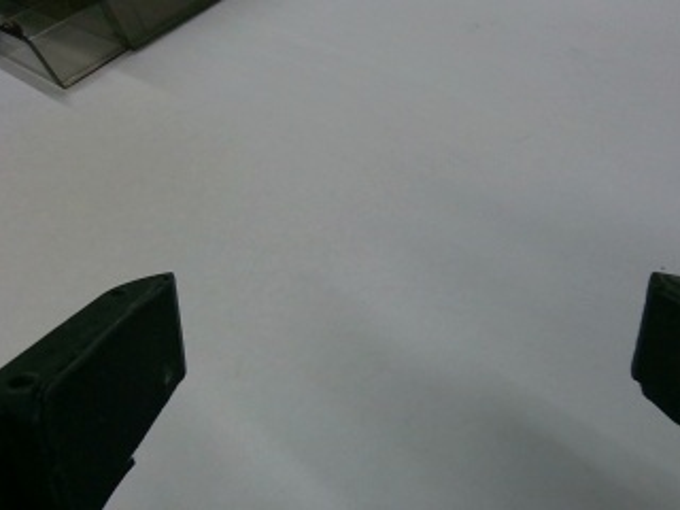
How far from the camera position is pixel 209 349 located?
0.515 ft

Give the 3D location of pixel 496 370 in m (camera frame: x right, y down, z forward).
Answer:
(0.047, 0.035, 0.136)

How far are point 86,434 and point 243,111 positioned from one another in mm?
202

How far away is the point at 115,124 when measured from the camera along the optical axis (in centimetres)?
25.2

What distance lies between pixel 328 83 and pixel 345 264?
0.120 metres

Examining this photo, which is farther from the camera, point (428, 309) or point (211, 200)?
point (211, 200)

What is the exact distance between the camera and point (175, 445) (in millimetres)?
139

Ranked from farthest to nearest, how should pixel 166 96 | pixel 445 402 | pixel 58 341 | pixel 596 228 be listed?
1. pixel 166 96
2. pixel 596 228
3. pixel 445 402
4. pixel 58 341

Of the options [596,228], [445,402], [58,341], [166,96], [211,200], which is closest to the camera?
[58,341]

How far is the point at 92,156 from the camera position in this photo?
0.237m

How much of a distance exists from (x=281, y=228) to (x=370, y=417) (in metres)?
0.084

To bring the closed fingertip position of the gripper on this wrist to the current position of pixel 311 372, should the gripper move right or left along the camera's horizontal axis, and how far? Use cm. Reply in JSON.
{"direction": "left", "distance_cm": 2.4}

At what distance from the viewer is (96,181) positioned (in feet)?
0.733

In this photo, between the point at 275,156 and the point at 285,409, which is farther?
the point at 275,156

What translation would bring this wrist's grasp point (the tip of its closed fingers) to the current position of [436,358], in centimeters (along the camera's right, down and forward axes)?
(1.5, 2.5, 3.0)

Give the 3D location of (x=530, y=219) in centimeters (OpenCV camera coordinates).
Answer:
(7.1, -1.3, 16.8)

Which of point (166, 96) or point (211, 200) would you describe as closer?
point (211, 200)

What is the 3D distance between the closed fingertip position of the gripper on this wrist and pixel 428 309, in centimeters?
4.5

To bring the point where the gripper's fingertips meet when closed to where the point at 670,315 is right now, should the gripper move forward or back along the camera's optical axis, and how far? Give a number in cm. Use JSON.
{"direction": "back", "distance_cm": 3.6}

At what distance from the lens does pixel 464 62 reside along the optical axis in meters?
0.238

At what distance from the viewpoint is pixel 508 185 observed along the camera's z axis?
0.590 ft

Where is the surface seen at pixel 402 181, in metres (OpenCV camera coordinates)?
(0.026, -0.030, 0.191)

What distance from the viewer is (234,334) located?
0.159m

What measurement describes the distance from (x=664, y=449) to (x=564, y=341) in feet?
0.121

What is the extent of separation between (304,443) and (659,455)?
0.310ft

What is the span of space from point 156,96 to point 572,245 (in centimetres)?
22.9

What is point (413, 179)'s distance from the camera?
0.191 m
